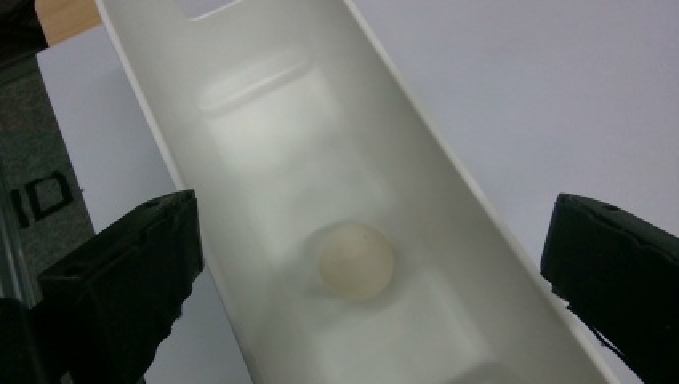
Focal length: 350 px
Query: the smooth cream-white round ball how wide
[A] 95 mm
[B] 9 mm
[C] 44 mm
[D] 20 mm
Result: C
